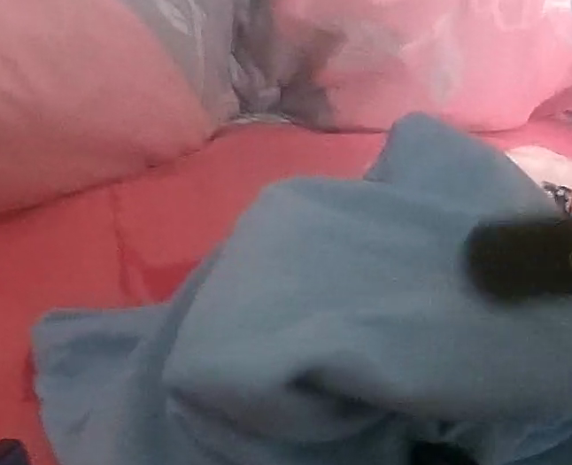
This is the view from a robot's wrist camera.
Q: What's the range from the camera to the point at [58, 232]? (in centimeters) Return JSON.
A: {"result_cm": 33.1}
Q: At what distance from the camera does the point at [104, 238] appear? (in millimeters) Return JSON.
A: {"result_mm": 328}
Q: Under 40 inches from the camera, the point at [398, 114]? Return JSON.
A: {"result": true}
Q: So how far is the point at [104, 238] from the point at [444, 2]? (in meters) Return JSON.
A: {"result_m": 0.259}
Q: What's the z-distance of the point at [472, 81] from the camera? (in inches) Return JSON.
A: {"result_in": 17.5}
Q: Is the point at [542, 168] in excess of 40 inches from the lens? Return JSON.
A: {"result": false}
